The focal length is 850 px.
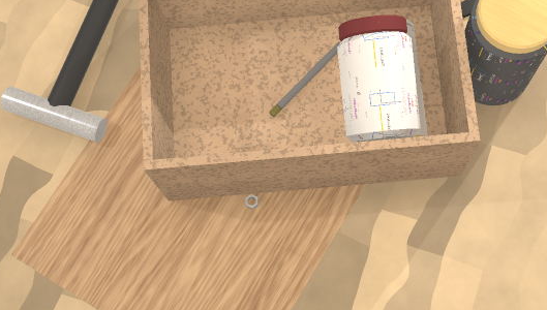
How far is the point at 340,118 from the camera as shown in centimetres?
88.2

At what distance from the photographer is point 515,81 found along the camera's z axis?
0.809 m

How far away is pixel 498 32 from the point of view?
29.31 inches

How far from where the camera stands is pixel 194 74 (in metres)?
0.907

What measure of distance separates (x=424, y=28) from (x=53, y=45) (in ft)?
1.325

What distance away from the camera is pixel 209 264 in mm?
851

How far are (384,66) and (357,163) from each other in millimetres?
95

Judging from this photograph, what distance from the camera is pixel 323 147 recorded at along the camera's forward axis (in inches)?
29.63

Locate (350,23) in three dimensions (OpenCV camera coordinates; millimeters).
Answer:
(70, -120, 770)

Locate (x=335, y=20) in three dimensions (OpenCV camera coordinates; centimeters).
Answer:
(6.7, -14.6, 91.4)

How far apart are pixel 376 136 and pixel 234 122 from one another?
18.7 centimetres

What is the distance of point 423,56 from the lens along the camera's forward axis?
896 mm

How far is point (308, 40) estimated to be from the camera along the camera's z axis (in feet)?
2.985
